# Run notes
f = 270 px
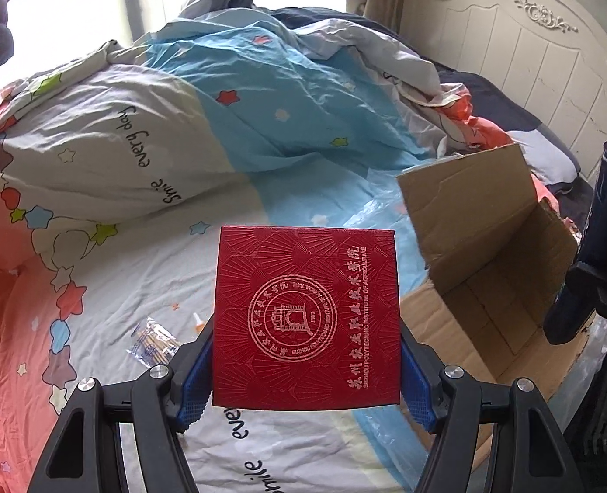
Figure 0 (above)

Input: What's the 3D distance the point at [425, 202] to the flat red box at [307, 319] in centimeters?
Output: I get 16.8cm.
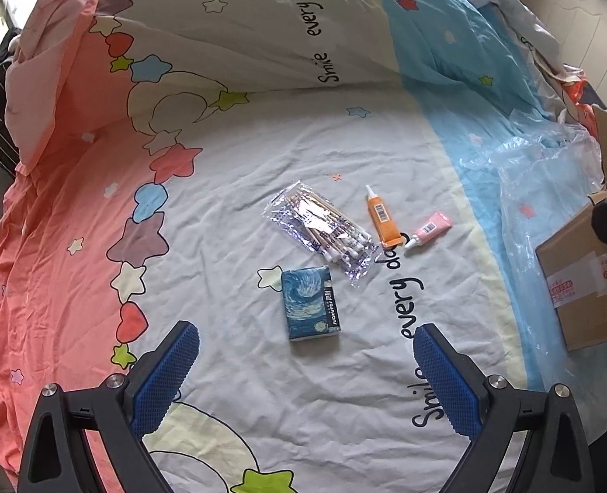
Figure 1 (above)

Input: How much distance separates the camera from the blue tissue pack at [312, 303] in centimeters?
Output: About 23.3cm from the camera.
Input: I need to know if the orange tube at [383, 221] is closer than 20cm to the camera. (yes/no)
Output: no
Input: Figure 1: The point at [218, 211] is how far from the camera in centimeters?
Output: Its depth is about 30.1cm.
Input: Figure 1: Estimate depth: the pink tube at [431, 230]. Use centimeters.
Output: Roughly 27.5cm.
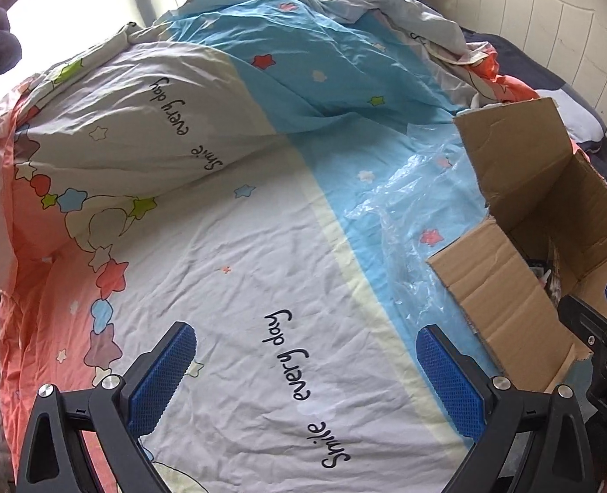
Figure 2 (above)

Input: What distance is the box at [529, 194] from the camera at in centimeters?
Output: 22.9cm from the camera.
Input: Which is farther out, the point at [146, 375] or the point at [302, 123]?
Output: It's the point at [302, 123].
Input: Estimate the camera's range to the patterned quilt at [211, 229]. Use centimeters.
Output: Estimated at 40.2cm.
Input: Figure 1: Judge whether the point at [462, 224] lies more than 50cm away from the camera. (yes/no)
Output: no
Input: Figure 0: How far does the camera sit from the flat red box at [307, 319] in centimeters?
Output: It's roughly 9.1cm from the lens.
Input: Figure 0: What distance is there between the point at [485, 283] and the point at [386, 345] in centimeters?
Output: Roughly 37.1cm in a straight line.
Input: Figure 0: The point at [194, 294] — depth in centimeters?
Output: It's about 35.9cm away.
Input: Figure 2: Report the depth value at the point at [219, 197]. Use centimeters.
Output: The depth is 43.2cm.
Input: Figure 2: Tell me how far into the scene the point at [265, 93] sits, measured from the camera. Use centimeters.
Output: 37.8cm, roughly.
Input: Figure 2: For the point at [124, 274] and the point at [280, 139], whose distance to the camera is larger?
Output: Looks like the point at [280, 139].
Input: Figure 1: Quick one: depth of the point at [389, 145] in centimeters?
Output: Roughly 34.0cm.
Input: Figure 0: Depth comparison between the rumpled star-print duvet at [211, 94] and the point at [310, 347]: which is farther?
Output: The rumpled star-print duvet at [211, 94], I'd say.
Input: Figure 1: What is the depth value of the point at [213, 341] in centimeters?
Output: Maybe 24.0cm.
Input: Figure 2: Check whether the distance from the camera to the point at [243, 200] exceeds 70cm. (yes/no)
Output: no
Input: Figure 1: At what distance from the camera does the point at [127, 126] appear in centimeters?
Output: 37.9cm or so.
